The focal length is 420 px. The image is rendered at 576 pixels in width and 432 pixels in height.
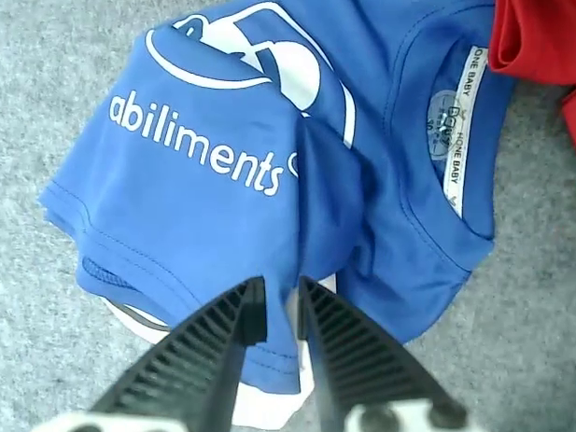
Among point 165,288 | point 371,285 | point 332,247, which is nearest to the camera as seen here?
point 332,247

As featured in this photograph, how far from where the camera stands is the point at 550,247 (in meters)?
0.232

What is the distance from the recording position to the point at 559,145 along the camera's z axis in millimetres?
226

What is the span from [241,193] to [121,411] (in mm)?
132

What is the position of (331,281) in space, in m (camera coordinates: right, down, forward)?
(0.020, 0.030, 0.195)

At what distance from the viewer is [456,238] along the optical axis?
235 millimetres

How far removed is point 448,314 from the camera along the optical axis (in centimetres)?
24.7

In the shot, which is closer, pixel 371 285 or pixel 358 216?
pixel 358 216

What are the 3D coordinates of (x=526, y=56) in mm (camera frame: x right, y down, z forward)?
(104, -70, 185)

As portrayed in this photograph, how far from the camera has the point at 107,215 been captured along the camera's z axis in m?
0.230

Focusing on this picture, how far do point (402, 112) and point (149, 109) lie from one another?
0.134 metres

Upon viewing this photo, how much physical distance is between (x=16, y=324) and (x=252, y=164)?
0.768 feet

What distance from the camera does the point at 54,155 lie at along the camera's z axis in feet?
0.939

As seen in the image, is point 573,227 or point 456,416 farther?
point 573,227

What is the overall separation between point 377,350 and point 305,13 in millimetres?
189

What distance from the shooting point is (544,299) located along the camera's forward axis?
0.773 feet

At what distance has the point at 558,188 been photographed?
22.8 cm

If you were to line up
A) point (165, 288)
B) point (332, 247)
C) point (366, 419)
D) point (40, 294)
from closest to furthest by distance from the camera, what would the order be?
point (366, 419) → point (332, 247) → point (165, 288) → point (40, 294)

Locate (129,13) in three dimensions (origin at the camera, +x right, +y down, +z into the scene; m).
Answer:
(-0.099, -0.126, 0.265)

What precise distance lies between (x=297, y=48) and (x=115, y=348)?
23.1 centimetres

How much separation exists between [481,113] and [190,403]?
0.696 feet

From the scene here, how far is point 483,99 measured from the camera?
0.745 ft

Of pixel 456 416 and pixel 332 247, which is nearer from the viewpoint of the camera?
pixel 456 416
